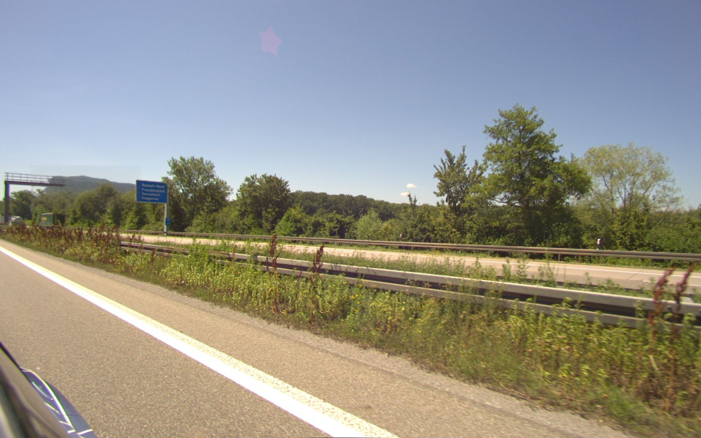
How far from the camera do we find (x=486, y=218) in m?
25.4

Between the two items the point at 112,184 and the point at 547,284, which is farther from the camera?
the point at 112,184

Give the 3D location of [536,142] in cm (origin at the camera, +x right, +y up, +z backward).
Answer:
(1241, 474, -2363)

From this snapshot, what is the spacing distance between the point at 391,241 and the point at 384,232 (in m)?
4.23

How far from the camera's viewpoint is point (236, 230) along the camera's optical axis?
50797 mm

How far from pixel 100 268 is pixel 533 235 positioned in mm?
23391

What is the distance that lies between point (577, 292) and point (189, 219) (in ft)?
216

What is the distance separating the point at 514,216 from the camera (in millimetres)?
29882

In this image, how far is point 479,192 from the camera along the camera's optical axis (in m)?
25.2

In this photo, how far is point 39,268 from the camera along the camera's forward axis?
39.2ft

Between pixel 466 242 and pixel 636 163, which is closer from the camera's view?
pixel 636 163

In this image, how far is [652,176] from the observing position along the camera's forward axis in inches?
1041

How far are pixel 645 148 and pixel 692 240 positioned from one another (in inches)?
391

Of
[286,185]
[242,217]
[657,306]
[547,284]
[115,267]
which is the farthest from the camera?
[242,217]

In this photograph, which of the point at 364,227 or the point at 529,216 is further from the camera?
the point at 364,227

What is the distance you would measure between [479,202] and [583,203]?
8105mm

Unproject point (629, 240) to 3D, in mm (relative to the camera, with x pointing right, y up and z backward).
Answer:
(15835, -1226, -20295)

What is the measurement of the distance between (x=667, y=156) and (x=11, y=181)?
7061 centimetres

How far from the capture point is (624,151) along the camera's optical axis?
2535 cm

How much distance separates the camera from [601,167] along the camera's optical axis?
25.2 metres

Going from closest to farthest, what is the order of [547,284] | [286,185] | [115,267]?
1. [547,284]
2. [115,267]
3. [286,185]

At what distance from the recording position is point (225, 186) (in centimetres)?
6507

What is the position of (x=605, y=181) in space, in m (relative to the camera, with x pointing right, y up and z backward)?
(19.44, 2.62, -27.14)
